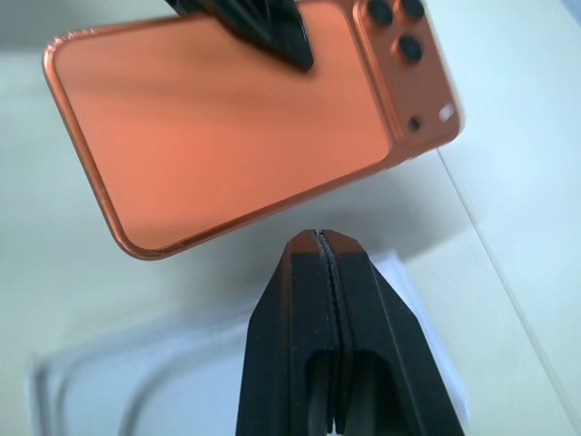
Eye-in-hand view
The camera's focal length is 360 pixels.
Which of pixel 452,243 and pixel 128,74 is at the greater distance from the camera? Pixel 452,243.
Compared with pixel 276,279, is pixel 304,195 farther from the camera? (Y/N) Y.
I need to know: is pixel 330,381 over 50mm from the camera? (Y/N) Y.
